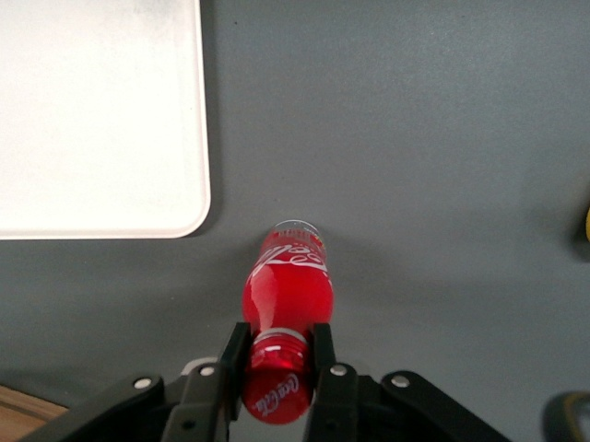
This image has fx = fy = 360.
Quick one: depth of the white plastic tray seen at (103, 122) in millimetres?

The white plastic tray seen at (103, 122) has a depth from the camera of 278 mm.

